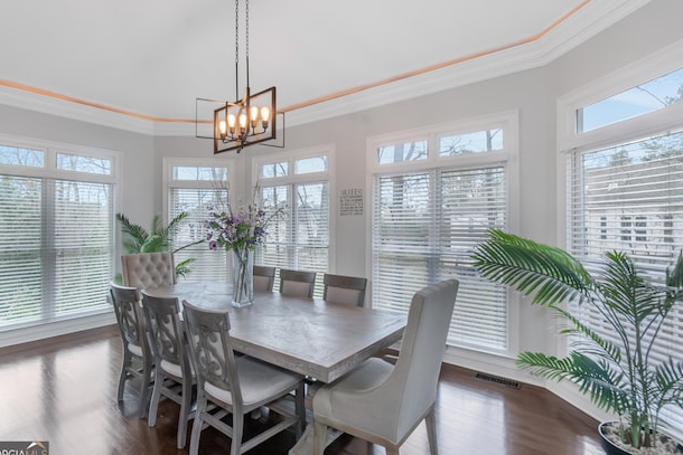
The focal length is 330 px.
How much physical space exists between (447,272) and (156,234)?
4.19 m

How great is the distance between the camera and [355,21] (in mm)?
2723

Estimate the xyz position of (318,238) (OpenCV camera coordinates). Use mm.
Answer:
(-321, 155, 4542)

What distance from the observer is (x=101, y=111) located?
4.60 metres

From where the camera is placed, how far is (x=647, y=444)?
1808 mm

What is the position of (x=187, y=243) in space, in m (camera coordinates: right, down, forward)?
(-2.50, 0.25, 5.29)

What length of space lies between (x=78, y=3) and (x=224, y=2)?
1119 mm

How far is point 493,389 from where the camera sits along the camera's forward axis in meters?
3.02

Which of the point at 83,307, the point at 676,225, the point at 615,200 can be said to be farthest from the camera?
the point at 83,307

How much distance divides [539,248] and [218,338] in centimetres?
215

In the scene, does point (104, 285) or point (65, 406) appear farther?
point (104, 285)

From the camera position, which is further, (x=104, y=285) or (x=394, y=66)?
(x=104, y=285)

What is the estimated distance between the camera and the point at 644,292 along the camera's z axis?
5.96 ft

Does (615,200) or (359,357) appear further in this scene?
(615,200)

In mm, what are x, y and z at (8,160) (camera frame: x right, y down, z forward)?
(-4062, -818, 3933)

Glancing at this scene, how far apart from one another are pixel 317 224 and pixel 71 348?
3.35 meters

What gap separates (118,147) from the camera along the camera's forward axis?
191 inches

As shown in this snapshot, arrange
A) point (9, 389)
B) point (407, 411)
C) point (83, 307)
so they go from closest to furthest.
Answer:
point (407, 411)
point (9, 389)
point (83, 307)

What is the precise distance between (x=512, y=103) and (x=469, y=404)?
9.04 feet

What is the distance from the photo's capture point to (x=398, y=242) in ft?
12.7

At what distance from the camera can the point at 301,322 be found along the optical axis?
235 centimetres

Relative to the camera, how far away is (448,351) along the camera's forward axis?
3.53m

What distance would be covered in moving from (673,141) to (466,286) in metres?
1.93
